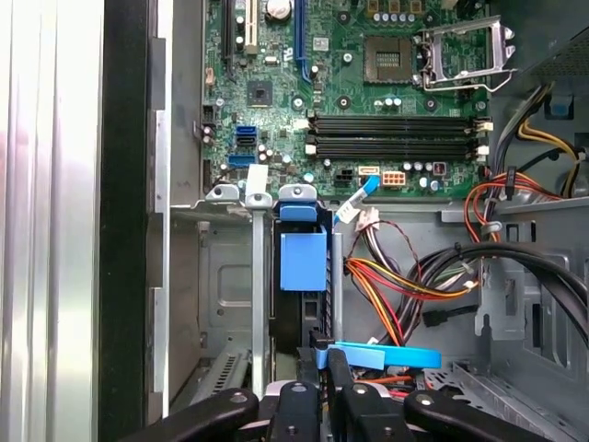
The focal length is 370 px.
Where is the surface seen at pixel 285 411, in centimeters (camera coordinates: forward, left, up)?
(9.8, 0.2, -5.0)

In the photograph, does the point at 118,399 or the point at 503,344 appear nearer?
the point at 118,399

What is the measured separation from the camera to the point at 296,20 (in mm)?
302

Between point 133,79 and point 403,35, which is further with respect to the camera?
point 403,35

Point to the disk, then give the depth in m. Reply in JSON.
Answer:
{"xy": [305, 275], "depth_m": 0.165}

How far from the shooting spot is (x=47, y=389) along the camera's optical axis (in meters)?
0.317

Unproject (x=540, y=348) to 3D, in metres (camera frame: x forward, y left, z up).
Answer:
(0.251, -0.171, -0.085)

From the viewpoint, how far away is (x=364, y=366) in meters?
0.179

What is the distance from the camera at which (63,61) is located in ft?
1.065

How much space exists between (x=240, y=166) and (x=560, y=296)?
0.780ft

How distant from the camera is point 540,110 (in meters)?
0.322

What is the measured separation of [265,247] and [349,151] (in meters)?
0.158

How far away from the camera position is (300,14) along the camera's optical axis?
0.304 m

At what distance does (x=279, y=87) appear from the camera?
30.8 cm

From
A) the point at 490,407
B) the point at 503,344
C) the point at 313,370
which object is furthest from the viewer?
the point at 503,344

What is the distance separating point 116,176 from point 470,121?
0.901ft

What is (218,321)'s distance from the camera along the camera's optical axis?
316 mm

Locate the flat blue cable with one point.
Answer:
[386, 355]

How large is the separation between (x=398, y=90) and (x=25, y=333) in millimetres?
388
